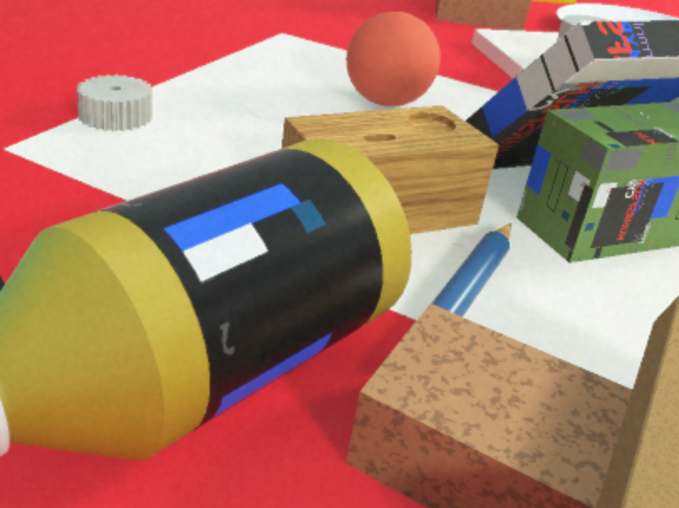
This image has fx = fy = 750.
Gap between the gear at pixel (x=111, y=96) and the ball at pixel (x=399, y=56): 11.8 cm
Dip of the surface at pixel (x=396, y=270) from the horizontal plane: 82 deg
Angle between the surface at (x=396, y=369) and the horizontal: 0 deg
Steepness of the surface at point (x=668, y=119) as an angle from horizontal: 0 deg
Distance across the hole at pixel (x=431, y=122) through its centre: 2.2 cm
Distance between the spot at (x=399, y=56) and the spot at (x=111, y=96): 16.2 cm
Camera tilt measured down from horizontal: 33 deg
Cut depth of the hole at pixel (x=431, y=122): 0.3 cm
